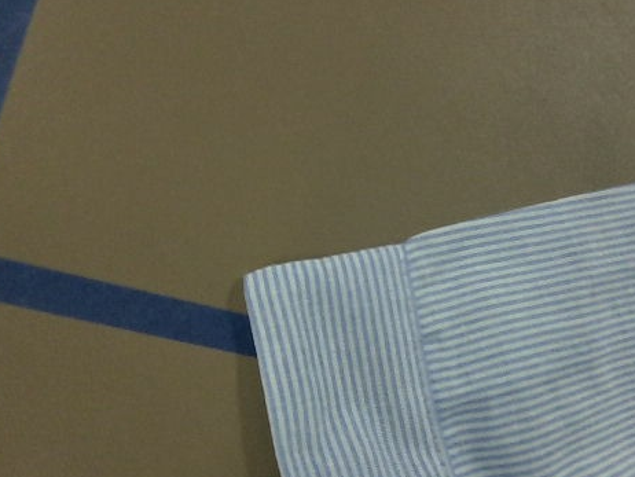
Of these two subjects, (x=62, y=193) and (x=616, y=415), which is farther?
(x=616, y=415)

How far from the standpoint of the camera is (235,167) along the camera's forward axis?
167mm

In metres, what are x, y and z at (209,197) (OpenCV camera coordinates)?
(-0.027, -0.010, 0.164)

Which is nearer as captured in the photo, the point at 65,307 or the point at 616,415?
the point at 65,307

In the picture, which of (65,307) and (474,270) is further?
(474,270)

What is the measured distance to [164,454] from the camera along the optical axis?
155mm

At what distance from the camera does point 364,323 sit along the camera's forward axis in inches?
6.47

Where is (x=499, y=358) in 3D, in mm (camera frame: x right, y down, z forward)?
(50, 33, 171)

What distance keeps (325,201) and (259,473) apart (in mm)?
72

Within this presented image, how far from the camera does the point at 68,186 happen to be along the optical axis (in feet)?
0.515

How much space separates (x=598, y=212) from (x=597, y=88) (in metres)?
0.040

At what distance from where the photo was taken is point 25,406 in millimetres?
149

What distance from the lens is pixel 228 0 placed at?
17.1 cm

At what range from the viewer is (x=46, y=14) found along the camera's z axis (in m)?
0.160

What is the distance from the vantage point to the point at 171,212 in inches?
6.37

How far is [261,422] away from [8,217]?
0.077 metres

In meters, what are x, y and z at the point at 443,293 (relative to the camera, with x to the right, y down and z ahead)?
(0.034, 0.015, 0.171)

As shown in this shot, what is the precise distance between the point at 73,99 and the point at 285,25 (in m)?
0.057

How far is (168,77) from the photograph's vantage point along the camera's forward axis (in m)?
0.165

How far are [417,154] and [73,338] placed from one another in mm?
101

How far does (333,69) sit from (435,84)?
3.0 cm
